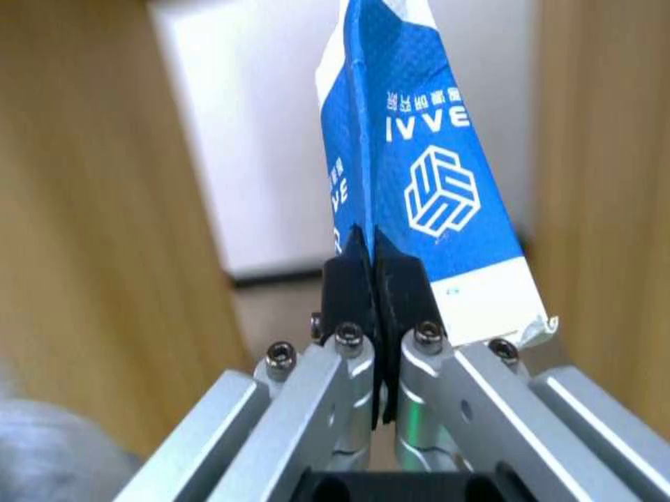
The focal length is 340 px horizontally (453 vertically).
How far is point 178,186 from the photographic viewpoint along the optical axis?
0.653m

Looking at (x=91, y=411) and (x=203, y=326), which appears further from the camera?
(x=203, y=326)

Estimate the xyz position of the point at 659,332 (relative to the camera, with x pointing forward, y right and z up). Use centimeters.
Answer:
(40.8, 39.7, -7.6)

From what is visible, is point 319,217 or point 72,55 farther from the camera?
point 319,217

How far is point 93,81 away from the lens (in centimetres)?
48.4

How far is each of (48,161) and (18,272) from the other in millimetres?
108

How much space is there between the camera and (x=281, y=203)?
0.943 meters

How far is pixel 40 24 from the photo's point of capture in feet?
1.369

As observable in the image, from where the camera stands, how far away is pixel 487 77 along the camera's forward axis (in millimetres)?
780

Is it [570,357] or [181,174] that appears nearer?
[570,357]

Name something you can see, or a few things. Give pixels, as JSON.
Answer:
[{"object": "blue-white carton", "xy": [418, 182]}]

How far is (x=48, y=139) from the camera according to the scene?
0.406 metres

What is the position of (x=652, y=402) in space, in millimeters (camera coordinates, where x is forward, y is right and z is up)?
(409, 390, -140)

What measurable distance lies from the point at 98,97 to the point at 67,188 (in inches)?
5.05

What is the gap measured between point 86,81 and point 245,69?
1.355ft

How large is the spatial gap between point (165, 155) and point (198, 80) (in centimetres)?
29.5

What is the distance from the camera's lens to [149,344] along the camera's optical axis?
52.4 centimetres

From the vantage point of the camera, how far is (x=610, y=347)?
1.470 feet
